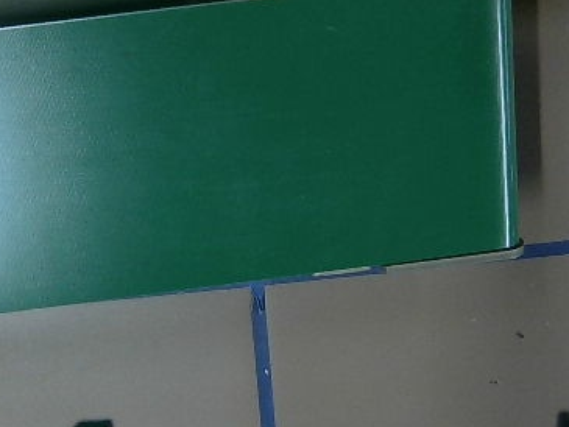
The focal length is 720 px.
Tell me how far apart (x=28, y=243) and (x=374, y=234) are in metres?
0.185

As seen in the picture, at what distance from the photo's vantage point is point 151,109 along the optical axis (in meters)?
0.368

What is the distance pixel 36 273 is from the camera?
0.390 metres

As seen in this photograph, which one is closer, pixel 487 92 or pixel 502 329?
pixel 487 92

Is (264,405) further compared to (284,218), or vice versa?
(264,405)

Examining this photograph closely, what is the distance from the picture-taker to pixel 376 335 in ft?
1.617

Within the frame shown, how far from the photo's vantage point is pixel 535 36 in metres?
0.434

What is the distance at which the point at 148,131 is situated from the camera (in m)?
0.371

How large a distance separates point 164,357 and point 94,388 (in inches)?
2.07

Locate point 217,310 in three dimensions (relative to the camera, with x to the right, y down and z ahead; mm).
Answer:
(-44, 64, 480)

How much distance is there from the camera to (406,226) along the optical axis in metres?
0.393

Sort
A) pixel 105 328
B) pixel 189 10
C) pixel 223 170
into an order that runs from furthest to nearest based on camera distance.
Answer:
pixel 105 328, pixel 223 170, pixel 189 10

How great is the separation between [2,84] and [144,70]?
0.072 metres

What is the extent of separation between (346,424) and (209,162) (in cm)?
23.6

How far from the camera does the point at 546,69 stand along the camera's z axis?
44.1 cm

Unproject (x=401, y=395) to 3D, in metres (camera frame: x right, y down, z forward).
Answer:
(0.081, 0.126, 0.509)

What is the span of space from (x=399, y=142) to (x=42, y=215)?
19.3 centimetres

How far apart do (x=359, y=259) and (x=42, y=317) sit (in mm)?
217

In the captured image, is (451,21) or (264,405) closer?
(451,21)

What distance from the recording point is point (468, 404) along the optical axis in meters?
0.515

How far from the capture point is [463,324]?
494mm

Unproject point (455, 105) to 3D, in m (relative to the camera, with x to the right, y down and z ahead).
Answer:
(0.090, -0.057, 0.376)

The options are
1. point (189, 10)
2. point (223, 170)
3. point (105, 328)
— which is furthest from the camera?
point (105, 328)
